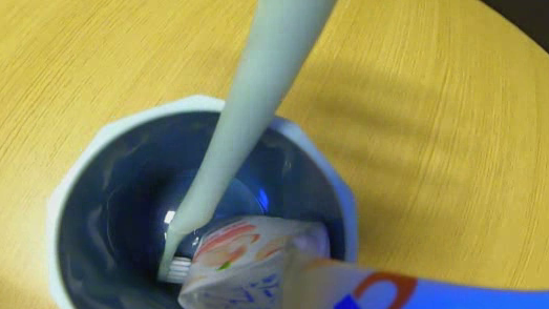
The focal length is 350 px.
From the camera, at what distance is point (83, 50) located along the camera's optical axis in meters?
0.235

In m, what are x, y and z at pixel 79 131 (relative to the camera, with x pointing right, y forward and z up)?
(-0.143, 0.219, 0.021)

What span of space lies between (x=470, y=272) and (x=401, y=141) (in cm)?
13.3

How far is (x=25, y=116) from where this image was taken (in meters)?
0.220

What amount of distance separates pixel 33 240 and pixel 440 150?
1.068 ft

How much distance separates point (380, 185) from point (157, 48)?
0.656 ft

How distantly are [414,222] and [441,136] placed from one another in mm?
81

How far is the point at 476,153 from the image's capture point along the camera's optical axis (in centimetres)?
25.1

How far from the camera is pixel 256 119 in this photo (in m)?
0.075

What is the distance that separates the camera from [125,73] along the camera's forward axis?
23.0cm

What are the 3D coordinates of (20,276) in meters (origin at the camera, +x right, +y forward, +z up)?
(-0.192, 0.189, -0.109)

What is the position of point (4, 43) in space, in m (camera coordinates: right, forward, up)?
(-0.260, 0.239, 0.134)

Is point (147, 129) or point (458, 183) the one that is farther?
point (458, 183)

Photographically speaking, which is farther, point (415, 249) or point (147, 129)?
point (415, 249)

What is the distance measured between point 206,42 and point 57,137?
141 mm

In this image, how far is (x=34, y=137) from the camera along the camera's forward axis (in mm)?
217

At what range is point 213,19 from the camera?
0.795 feet

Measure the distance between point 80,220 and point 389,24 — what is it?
0.959 ft

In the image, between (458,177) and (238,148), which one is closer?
(238,148)

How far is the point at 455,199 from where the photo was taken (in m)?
0.239

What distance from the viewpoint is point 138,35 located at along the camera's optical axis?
23.8 cm
